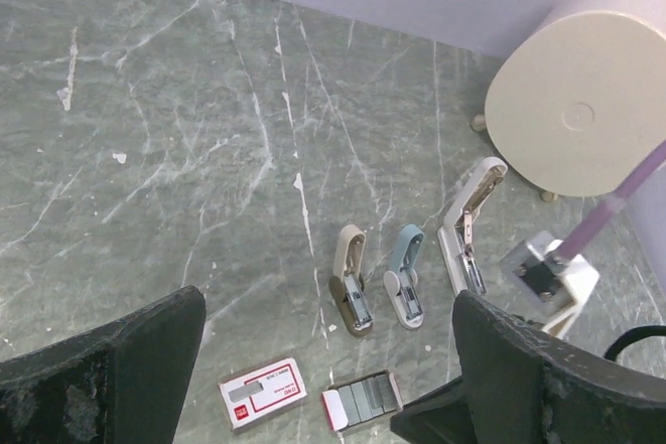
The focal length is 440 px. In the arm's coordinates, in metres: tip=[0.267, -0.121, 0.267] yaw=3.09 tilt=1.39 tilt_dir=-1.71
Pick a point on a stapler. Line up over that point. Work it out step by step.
Stapler: pixel (400, 277)
Spot straight below the gripper: (203, 395)
Offset right in the picture: about 0.180 m
Offset up in the picture: about 0.131 m
Picture right, in the arm's axes = (cos(yaw), sin(yaw)) = (cos(3.09), sin(3.09)) = (-0.999, 0.052)
Picture up, in the arm's axes = (-sin(yaw), cos(yaw)) = (-0.052, -0.999)
Move = offset right * picture right + offset up * picture up = 0.180 * (-0.999, 0.052) + 0.131 * (-0.052, -0.999) = (-0.187, -0.122) m
Goal = tip + move = (0.267, -0.121) + (-0.187, -0.122) = (0.080, -0.243) m
Length of the move = sqrt((-0.187)^2 + (-0.122)^2) = 0.223 m
Lined up to begin with (within 0.02 m)? 0.223 >= 0.02, so no
